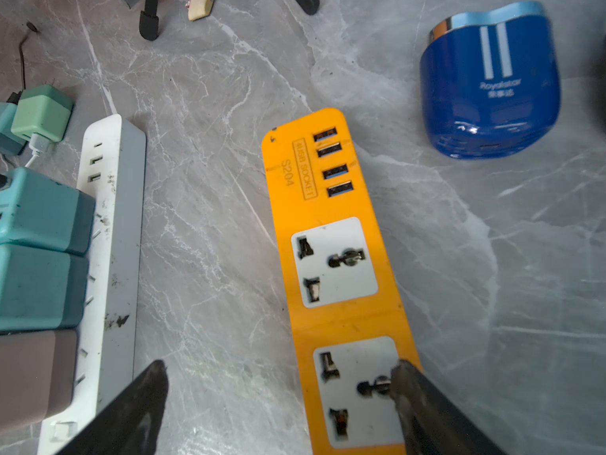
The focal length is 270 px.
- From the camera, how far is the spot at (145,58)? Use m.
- 0.247 metres.
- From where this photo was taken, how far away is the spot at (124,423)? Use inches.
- 2.6 inches.
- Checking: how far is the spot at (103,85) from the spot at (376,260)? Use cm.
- 30.9 centimetres.
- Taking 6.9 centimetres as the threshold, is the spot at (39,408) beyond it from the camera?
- Yes.
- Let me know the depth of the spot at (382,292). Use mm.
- 117 millimetres.
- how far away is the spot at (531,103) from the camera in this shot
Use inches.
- 4.9 inches.
